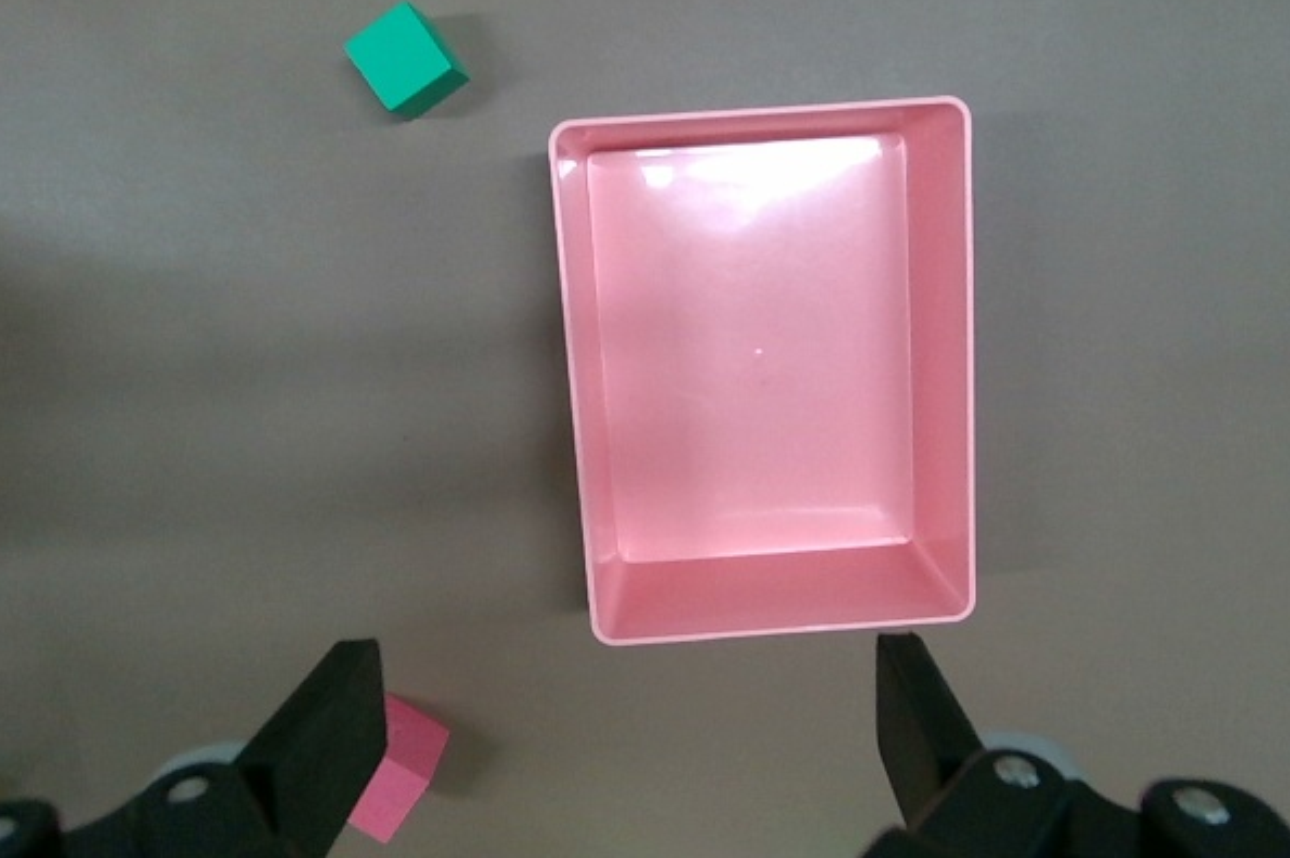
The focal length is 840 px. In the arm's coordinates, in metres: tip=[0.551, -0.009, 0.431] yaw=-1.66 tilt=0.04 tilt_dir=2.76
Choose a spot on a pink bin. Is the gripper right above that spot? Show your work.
Pink bin: at (764, 263)
Going straight down, the gripper lands at: (671, 332)
Offset right in the picture ≈ 0.065 m
Offset up in the picture ≈ 0.048 m
Picture right, in the arm's axes = (cos(yaw), sin(yaw)) = (cos(-1.66), sin(-1.66)) = (-0.089, -0.996)
Picture up, in the arm's axes = (-sin(yaw), cos(yaw)) = (0.996, -0.089)
Move = offset right × picture right + offset up × picture up = 0.065 × (-0.089, -0.996) + 0.048 × (0.996, -0.089) = (0.042, -0.069) m
New position = tip + move = (0.551, -0.009) + (0.042, -0.069) = (0.593, -0.078) m
Distance to move = √(0.042² + (-0.069)²) = 0.081 m
Lined up (within 0.02 m)? 0.081 ≥ 0.02, so no
